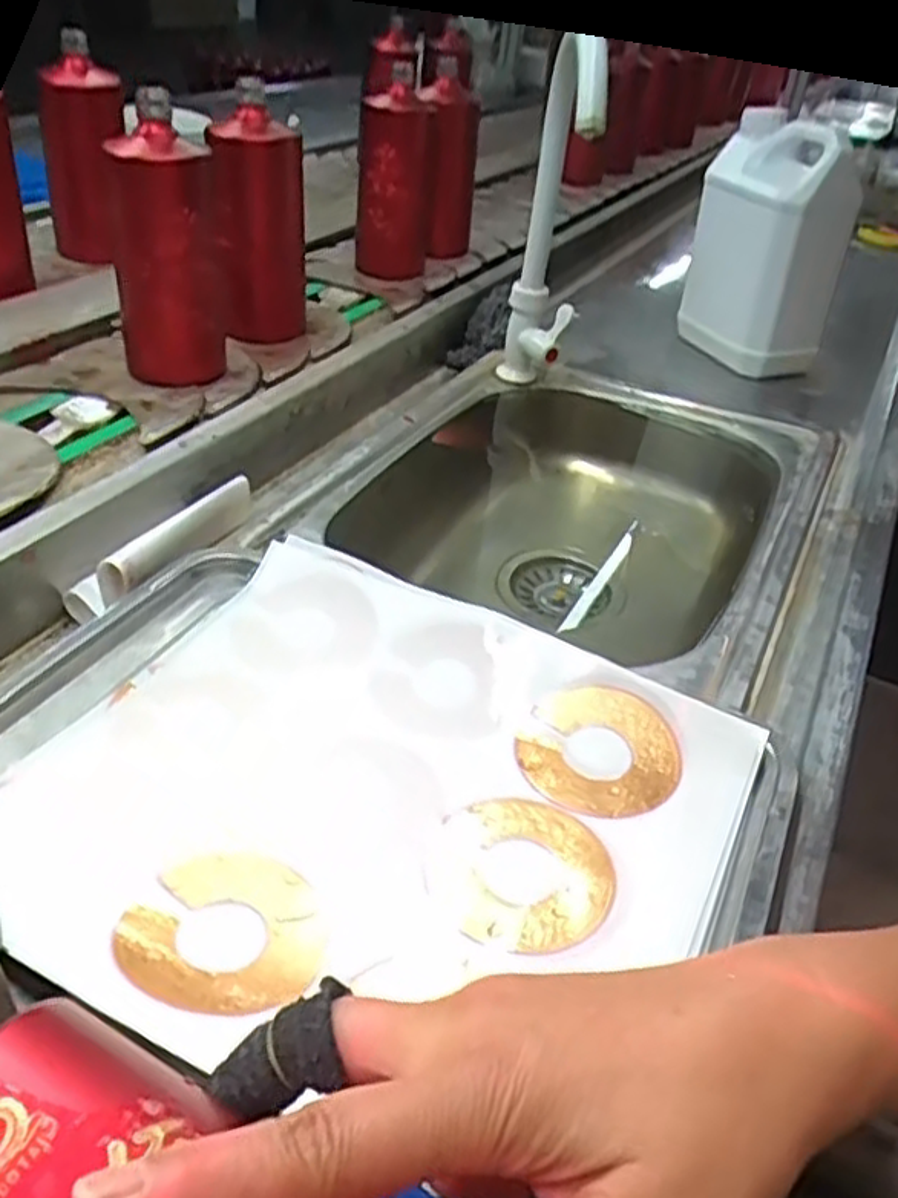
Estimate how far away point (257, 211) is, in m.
0.81
